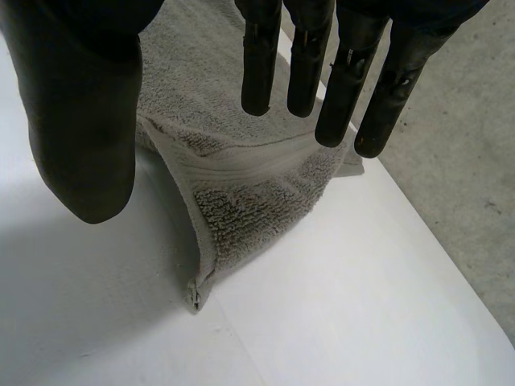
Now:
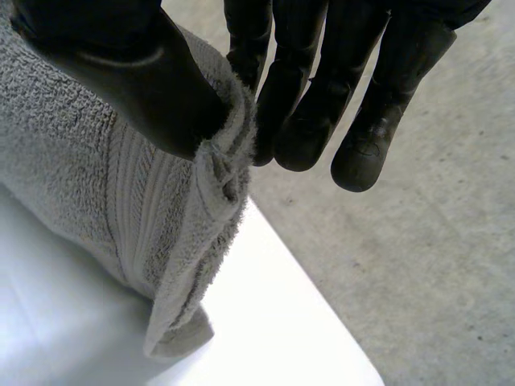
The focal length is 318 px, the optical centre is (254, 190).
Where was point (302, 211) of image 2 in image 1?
[420, 137]
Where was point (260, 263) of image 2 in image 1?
[378, 192]
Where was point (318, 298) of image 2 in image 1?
[434, 242]
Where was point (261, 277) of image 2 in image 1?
[384, 207]
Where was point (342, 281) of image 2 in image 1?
[466, 224]
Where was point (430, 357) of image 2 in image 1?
out of view
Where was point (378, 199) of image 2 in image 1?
out of view
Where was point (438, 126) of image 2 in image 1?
out of view
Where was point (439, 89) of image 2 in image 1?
out of view
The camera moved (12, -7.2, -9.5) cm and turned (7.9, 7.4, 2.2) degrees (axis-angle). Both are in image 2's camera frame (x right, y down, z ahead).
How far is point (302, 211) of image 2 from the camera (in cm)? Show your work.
Same point in image 1: (420, 137)
Lens distortion: small
Without the rotation = (420, 137) rotated by (-7.9, -7.4, -2.2) degrees = (368, 178)
Parallax in x = 368 − 302 = 66 px
Pixels from centre = 368 − 254 = 114 px
Depth = (focal length × move right − pixels from centre × move ahead) / parallax = (318 × 12 − 114 × (-9.5)) / 66 = (3816 − (-1083)) / 66 = 4899 / 66 = 74.2 cm
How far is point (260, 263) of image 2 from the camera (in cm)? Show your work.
Same point in image 1: (378, 192)
Lens distortion: small
Without the rotation = (378, 192) rotated by (-7.9, -7.4, -2.2) degrees = (334, 231)
Parallax in x = 334 − 260 = 74 px
Pixels from centre = 334 − 254 = 80 px
Depth = (focal length × move right − pixels from centre × move ahead) / parallax = (318 × 12 − 80 × (-9.5)) / 74 = (3816 − (-760)) / 74 = 4576 / 74 = 61.8 cm
